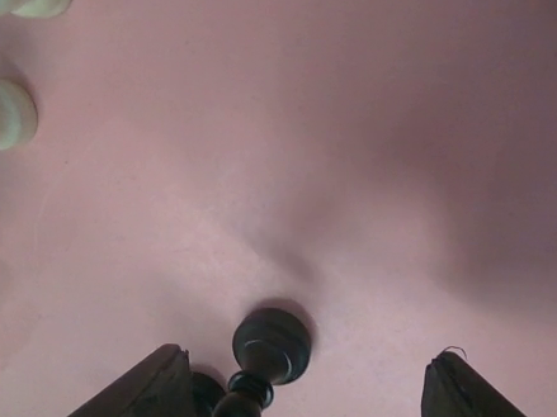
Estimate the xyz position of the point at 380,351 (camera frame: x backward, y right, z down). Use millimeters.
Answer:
(-119, 25, 35)

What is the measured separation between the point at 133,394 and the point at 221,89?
6.4cm

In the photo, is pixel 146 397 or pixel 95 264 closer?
pixel 146 397

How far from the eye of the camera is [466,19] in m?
0.089

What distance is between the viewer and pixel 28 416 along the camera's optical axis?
16.5 centimetres

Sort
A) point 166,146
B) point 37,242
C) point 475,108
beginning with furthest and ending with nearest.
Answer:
point 37,242 > point 166,146 > point 475,108

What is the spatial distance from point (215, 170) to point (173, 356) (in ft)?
0.145

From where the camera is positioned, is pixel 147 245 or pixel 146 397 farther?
pixel 147 245

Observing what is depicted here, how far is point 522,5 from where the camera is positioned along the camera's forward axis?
0.280ft

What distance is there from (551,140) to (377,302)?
51 millimetres

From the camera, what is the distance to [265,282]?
121 mm

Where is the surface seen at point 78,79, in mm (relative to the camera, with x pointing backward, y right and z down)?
(-117, -46, -30)

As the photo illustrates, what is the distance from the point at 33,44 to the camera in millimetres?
117

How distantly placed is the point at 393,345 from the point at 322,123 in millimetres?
55

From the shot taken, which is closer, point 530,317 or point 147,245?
point 530,317

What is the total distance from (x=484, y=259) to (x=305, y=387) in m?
0.057

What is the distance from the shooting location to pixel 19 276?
145 mm

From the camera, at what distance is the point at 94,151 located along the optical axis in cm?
12.3

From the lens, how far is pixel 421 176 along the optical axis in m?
0.101

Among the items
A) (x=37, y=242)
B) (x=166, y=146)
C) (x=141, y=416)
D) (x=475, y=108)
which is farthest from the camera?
(x=37, y=242)

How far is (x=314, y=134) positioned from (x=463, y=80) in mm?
32

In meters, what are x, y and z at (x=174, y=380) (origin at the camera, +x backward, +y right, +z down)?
(-0.084, -0.017, 0.029)

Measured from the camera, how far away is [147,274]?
0.430 ft
